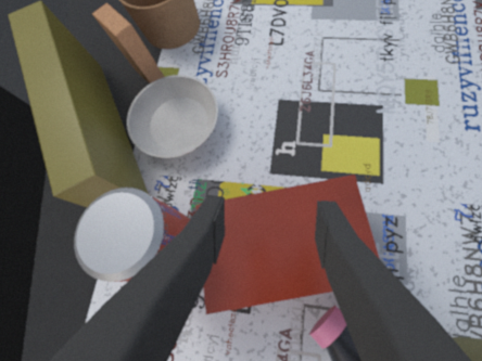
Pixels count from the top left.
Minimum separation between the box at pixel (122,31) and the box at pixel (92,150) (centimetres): 3.7
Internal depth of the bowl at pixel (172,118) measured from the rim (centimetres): 1.9
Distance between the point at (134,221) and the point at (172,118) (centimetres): 18.9
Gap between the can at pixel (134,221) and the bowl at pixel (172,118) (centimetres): 6.1
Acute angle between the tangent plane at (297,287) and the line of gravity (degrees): 90
